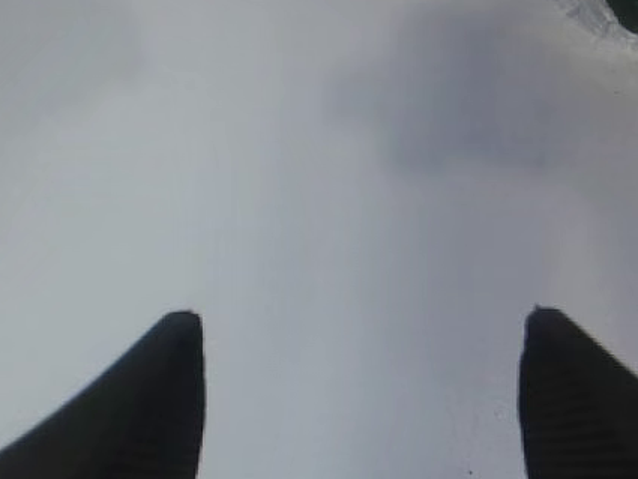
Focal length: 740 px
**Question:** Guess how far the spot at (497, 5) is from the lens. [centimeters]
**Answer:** 27.8 cm

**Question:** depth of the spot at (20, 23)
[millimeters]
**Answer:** 258 mm

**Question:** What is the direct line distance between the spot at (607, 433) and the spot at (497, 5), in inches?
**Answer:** 8.8 in

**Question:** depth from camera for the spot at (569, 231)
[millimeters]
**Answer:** 292 mm

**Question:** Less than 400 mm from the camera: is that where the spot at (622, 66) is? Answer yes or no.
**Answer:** yes

